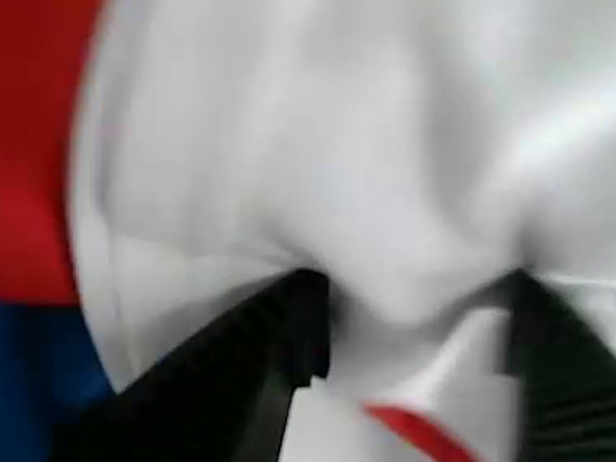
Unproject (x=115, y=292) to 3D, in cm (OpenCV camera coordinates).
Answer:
(-3.9, 1.2, 15.5)

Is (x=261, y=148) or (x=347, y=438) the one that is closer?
(x=261, y=148)

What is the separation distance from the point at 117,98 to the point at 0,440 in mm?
78

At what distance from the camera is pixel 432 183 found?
0.450 feet

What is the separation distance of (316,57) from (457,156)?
32mm

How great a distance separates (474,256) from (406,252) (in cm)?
1.4

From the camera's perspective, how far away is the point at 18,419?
16.2 cm

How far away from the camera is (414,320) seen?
0.150m

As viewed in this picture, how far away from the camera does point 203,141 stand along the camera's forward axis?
136 millimetres

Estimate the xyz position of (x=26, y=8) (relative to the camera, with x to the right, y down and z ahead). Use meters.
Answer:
(-0.048, -0.038, 0.129)

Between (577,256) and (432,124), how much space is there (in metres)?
0.039

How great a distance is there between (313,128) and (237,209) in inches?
0.86

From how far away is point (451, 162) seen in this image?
0.439ft

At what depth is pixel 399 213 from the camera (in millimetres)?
140

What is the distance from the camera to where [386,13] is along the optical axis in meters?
0.127

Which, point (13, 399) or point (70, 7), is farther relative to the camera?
point (13, 399)

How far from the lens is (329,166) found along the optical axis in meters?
0.137

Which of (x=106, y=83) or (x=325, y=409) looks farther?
(x=325, y=409)

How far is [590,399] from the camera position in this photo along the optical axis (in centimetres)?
10.4

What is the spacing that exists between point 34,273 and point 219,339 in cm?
4.8

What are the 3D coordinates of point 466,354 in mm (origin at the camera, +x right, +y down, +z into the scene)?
(33, 26, 151)
